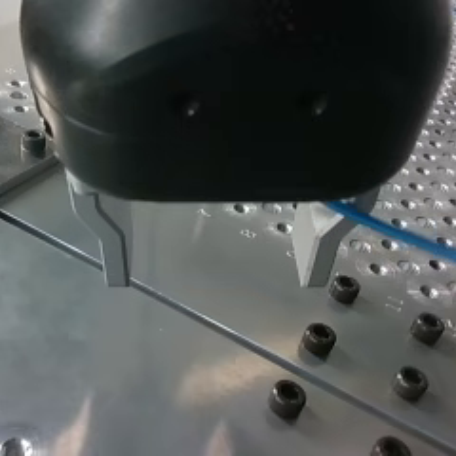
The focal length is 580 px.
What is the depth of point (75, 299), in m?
0.187
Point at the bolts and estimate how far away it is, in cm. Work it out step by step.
Position in the image: (320, 337)
Opposite edges: (305, 333), (334, 347)
Apparent span = √((334 − 305)² + (347 − 333)²) = 32 px
Physical span ≈ 1.0 cm
Depth = focal length × physical span / apparent span = 580 × 1.0 / 32 = 18.1 cm
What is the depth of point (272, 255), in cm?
22.3
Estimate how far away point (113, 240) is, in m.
0.158
